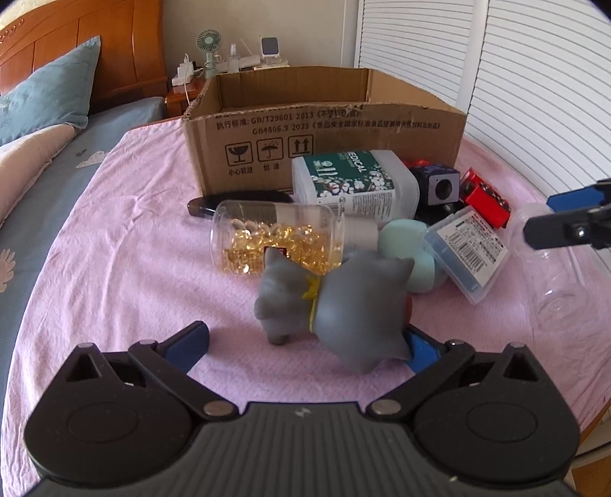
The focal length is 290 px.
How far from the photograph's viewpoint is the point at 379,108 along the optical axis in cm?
20.0

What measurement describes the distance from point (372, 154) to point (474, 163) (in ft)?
0.67

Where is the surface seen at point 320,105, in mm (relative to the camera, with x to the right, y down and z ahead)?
(13, -113, 192)

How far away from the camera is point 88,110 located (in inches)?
25.65

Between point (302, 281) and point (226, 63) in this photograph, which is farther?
point (226, 63)

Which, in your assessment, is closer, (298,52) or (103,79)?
(103,79)

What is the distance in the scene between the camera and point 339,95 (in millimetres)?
409

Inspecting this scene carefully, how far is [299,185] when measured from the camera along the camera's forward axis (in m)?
0.20

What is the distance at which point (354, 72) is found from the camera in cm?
38.5

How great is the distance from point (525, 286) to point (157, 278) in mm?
276

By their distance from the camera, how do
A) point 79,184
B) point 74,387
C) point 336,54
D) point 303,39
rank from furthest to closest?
point 336,54 > point 303,39 > point 79,184 > point 74,387

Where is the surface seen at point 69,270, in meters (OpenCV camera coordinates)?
(-0.194, 0.012, 0.179)

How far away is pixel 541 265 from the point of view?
19.0 centimetres

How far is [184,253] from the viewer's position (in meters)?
0.19

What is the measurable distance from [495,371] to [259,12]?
1.37 meters

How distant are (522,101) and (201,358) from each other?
67.5cm

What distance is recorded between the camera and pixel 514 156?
1.500ft

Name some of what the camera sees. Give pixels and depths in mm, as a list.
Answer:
- pink cloth (126, 248): 196 mm
- dark cube toy (439, 187): 206 mm
- grey toy animal (336, 302): 121 mm
- capsule bottle (275, 237): 159 mm
- white medical bottle (355, 183): 183 mm
